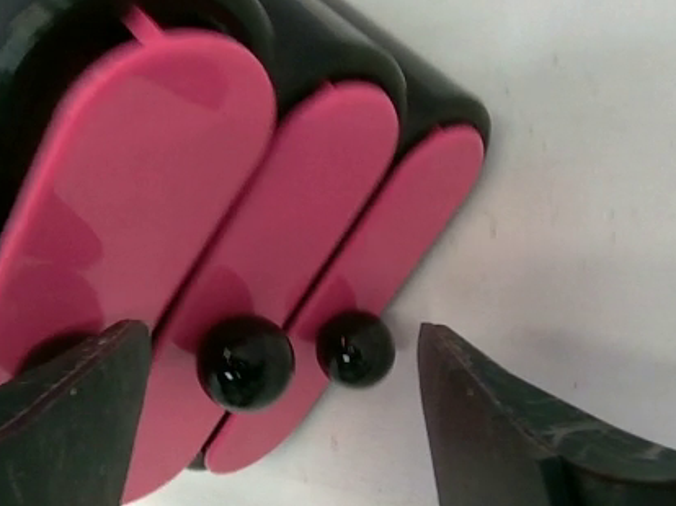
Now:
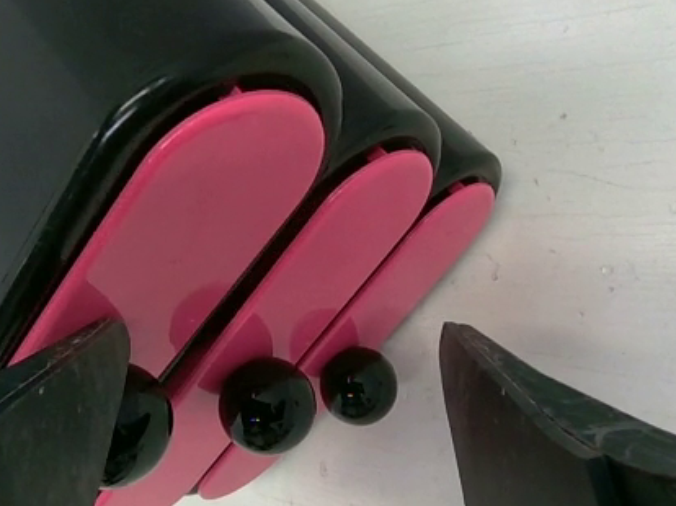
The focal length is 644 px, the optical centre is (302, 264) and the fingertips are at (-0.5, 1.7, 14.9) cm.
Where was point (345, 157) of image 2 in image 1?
[290, 93]
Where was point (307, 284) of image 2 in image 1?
[277, 236]
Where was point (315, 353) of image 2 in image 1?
[306, 314]
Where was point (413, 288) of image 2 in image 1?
[406, 246]
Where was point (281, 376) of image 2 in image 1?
[256, 333]
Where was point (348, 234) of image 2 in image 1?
[311, 180]
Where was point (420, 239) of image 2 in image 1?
[401, 189]
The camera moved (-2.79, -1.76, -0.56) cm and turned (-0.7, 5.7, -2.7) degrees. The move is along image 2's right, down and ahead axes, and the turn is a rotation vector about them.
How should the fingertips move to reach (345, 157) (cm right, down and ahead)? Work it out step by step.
In image 1: (290, 93)
Lens distortion: small
With the camera's turn undone = (290, 93) rotated by (0.7, -5.7, 2.7) degrees = (234, 82)
Disparity in x = 234 - 345 = -111 px
Pixels from centre = 234 - 302 = -68 px
Depth = (focal length × move right - pixels from centre × move ahead) / disparity = (644 × (-2.79) - (-68) × (-0.56)) / (-111) = (-1796.76 - 38.08) / (-111) = -1834.84 / (-111) = 16.5 cm
Right of the camera = (x - centre x) × depth / focal length = (345 - 302) × 16.5 / 644 = 1.1 cm
Down from the camera = (y - centre y) × depth / focal length = (157 - 264) × 16.5 / 644 = -2.7 cm
From the fingertips = (right, down, depth) - fingertips = (1.1, -2.7, 16.5) - (-0.5, 1.7, 14.9) = (1.6, -4.4, 1.6) cm
Between the fingers? no
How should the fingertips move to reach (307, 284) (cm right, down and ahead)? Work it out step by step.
In image 1: (277, 236)
Lens distortion: small
With the camera's turn undone = (277, 236) rotated by (0.7, -5.7, 2.7) degrees = (214, 225)
Disparity in x = 214 - 307 = -93 px
Pixels from centre = 214 - 302 = -88 px
Depth = (focal length × move right - pixels from centre × move ahead) / disparity = (644 × (-2.79) - (-88) × (-0.56)) / (-93) = (-1796.76 - 49.28) / (-93) = -1846.04 / (-93) = 19.8 cm
Right of the camera = (x - centre x) × depth / focal length = (307 - 302) × 19.8 / 644 = 0.2 cm
Down from the camera = (y - centre y) × depth / focal length = (284 - 264) × 19.8 / 644 = 0.6 cm
From the fingertips = (right, down, depth) - fingertips = (0.2, 0.6, 19.8) - (-0.5, 1.7, 14.9) = (0.7, -1.1, 4.9) cm
Between the fingers? no
